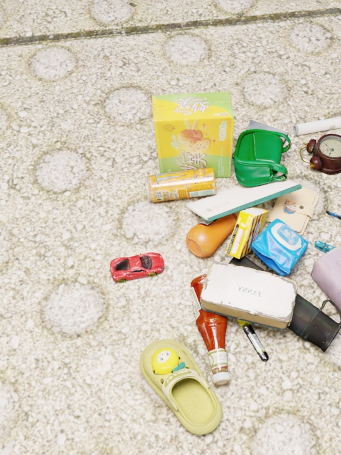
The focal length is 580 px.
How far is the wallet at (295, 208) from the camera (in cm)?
124.8
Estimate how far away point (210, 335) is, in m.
1.048
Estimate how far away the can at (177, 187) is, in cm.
123.0
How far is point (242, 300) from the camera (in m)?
1.020
